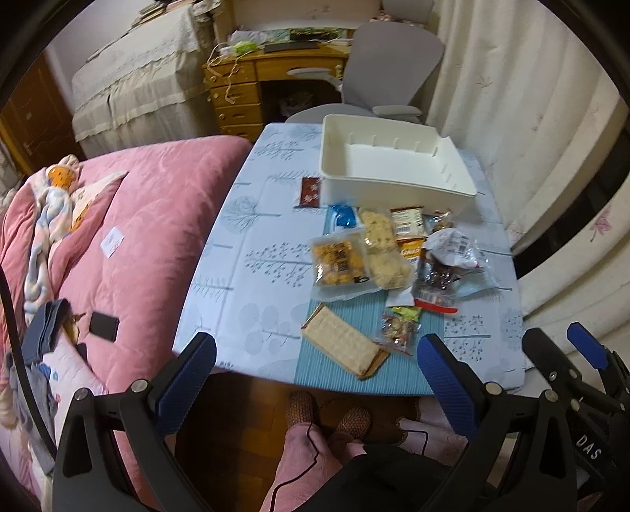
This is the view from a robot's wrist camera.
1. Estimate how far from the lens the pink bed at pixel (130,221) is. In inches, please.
Approximately 25.6 inches
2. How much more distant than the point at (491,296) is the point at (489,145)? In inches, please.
Approximately 4.6 inches
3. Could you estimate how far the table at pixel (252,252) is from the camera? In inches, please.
Approximately 17.0 inches
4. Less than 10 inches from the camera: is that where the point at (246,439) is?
No
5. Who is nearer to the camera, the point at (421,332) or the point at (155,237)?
The point at (421,332)
